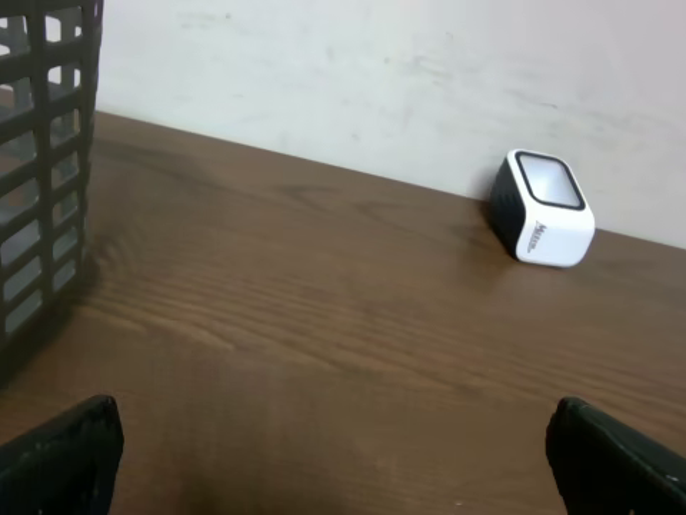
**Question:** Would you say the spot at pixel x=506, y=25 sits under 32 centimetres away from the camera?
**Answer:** nope

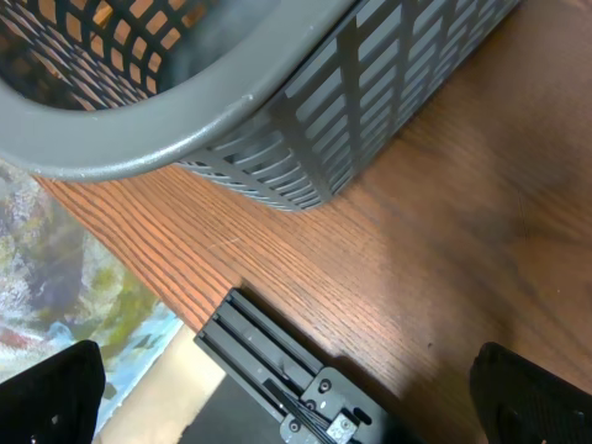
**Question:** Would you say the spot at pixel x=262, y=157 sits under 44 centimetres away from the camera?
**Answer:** yep

